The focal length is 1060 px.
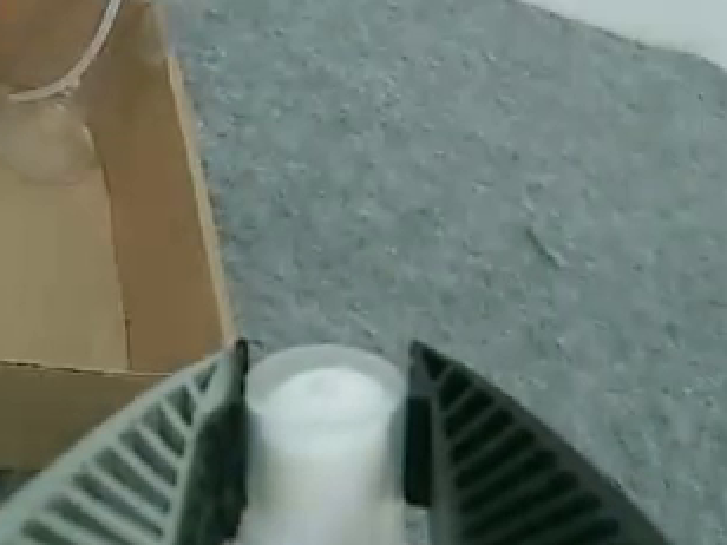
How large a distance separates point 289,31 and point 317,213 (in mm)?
103

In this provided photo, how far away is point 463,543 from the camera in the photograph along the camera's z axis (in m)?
0.09

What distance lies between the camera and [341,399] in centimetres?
12.1

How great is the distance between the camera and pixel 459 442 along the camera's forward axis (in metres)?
0.10

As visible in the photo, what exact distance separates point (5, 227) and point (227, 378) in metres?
0.24

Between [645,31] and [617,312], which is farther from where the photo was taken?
[645,31]

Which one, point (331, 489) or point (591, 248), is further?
point (591, 248)

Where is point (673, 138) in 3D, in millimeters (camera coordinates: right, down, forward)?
(182, -79, 616)

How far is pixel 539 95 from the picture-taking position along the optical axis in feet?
1.84

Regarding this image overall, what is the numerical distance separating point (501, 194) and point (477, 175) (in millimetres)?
14

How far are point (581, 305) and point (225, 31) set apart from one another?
0.20 m

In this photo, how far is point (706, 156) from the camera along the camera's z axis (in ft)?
2.05

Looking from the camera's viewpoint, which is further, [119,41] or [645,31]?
[645,31]

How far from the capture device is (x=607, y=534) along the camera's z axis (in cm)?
9.0

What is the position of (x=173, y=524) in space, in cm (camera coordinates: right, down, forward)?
(-1.7, 2.2, 9.6)

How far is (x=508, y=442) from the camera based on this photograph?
0.10 metres

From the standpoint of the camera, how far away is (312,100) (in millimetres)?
453
